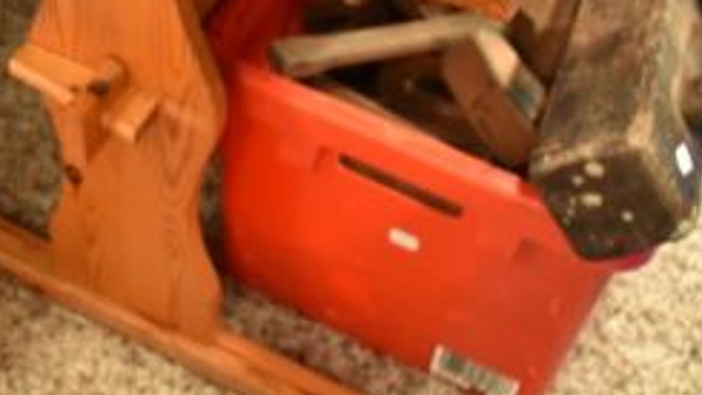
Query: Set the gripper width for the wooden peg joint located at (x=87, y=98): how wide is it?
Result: 0.13m.
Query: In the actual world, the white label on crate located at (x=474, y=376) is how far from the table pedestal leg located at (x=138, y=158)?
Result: 0.40m.
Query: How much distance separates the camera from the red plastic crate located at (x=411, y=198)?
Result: 1.57m.
